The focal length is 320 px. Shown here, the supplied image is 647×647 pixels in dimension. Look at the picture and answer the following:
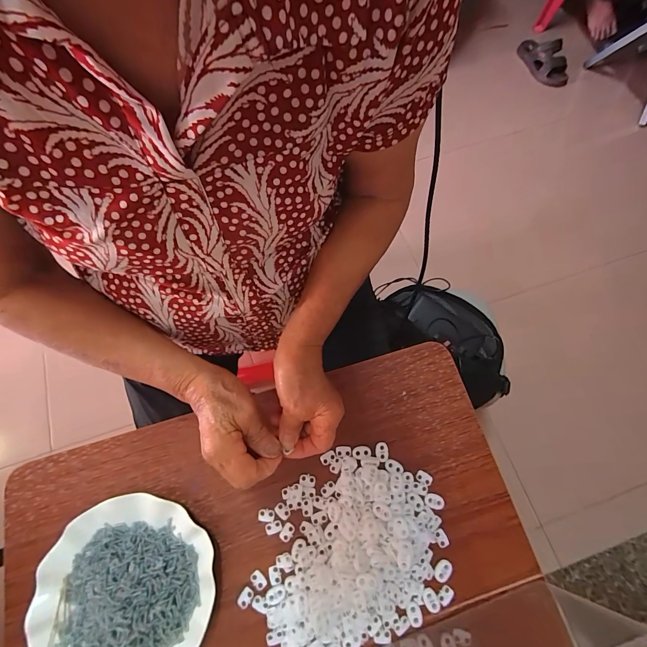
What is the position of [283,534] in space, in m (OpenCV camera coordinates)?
(-0.047, 0.244, 0.371)

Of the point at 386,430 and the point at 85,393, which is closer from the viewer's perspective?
the point at 386,430

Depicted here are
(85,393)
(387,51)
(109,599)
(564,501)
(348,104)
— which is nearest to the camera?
(387,51)

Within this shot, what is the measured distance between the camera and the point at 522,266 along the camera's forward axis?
6.100ft

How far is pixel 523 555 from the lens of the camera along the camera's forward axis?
37.0 centimetres

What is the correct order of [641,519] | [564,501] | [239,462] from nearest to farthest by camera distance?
[239,462], [641,519], [564,501]

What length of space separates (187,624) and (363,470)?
0.239 m

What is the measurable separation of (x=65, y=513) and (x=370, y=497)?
36.7cm

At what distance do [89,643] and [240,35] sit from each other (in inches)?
20.27

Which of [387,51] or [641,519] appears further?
[641,519]

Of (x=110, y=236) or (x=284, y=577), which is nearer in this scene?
(x=110, y=236)

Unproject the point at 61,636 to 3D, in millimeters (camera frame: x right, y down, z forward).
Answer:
(-271, 324, 331)

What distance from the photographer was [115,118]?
0.165 metres

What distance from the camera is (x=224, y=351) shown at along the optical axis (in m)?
0.423

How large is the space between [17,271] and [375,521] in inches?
16.47

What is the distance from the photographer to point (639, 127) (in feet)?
4.139

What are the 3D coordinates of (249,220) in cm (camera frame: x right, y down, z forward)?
(-5.6, -7.9, 24.3)

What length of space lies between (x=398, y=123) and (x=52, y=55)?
20.7 cm

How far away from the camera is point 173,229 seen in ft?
0.757

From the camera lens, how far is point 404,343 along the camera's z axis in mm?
646

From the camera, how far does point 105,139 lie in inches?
7.00

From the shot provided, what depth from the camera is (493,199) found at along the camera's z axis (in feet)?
6.435

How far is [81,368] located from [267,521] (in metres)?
0.975
